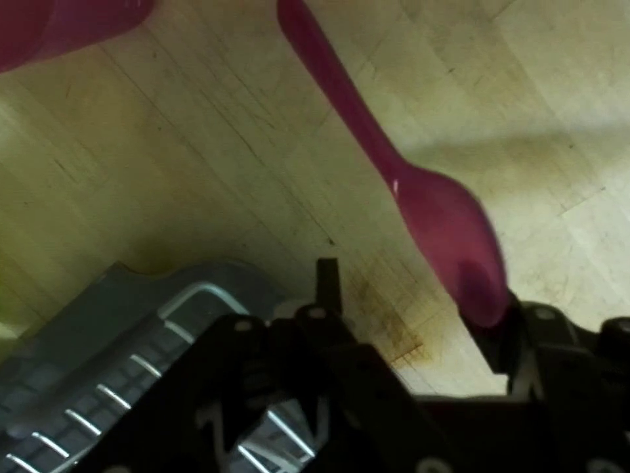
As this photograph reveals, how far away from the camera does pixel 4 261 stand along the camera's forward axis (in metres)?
0.29

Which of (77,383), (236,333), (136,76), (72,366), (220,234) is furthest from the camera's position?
(72,366)

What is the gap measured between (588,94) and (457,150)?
56 millimetres

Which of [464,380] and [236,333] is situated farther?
[464,380]

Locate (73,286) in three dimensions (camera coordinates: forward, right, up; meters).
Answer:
(0.290, -0.146, -0.030)

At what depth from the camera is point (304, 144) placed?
232 mm

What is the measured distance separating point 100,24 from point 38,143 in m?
0.11

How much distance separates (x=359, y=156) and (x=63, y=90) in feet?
0.50

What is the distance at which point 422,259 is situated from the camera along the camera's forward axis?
0.807 ft

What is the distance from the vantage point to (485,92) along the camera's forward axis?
210mm

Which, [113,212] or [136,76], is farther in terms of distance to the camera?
[113,212]

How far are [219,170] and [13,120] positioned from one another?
113 millimetres

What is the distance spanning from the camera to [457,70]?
0.683 ft

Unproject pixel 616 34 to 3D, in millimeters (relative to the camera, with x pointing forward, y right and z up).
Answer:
(194, 120, 81)

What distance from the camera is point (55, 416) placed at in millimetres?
137

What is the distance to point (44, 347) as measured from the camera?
28.8cm

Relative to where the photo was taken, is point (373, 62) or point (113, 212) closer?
point (373, 62)

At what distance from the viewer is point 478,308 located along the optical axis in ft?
0.51

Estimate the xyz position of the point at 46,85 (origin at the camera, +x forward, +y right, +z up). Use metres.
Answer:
(0.241, -0.135, 0.076)

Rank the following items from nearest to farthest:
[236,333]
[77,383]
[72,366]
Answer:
1. [236,333]
2. [77,383]
3. [72,366]

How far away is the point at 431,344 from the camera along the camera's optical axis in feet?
0.87

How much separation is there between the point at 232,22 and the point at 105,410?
0.21 metres

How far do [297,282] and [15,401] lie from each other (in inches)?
8.04
